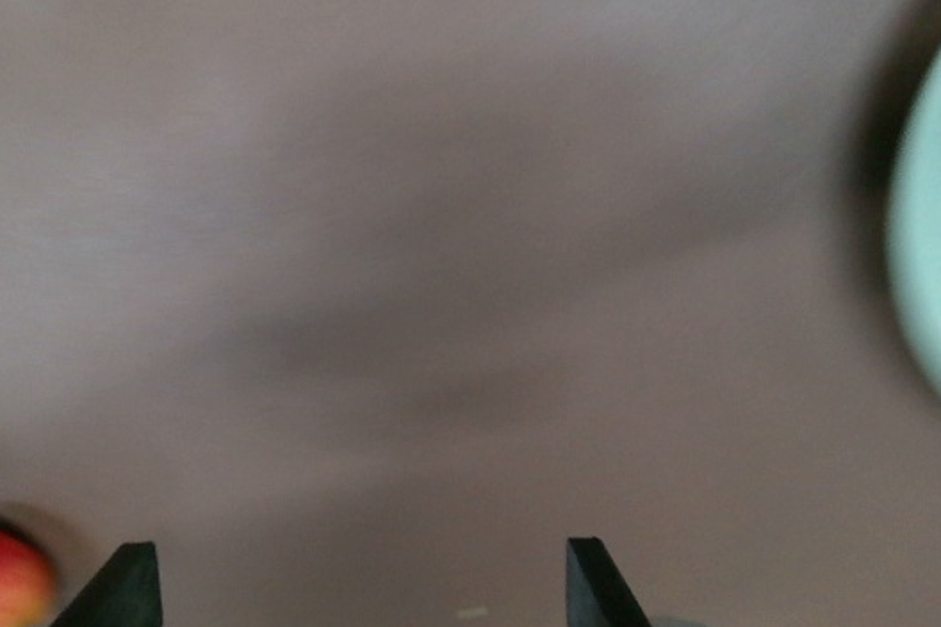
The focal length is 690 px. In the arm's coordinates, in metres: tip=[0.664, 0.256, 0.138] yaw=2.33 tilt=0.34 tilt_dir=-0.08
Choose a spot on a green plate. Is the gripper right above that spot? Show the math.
Green plate: pixel (932, 189)
Where the gripper would land: (463, 337)
Error right in the picture ~ 0.150 m
Error up in the picture ~ 0.071 m
Picture right, in the arm's axes = (cos(yaw), sin(yaw)) = (cos(2.33), sin(2.33)) = (-0.688, 0.725)
Picture up, in the arm's axes = (-sin(yaw), cos(yaw)) = (-0.725, -0.688)
Move = error right * picture right + error up * picture up = 0.150 * (-0.688, 0.725) + 0.071 * (-0.725, -0.688) = (-0.155, 0.060) m
Goal = tip + move = (0.664, 0.256) + (-0.155, 0.060) = (0.509, 0.316) m
Distance to move = sqrt((-0.155)**2 + 0.060**2) = 0.166 m
Lined up (within 0.02 m)? 0.166 >= 0.02, so no
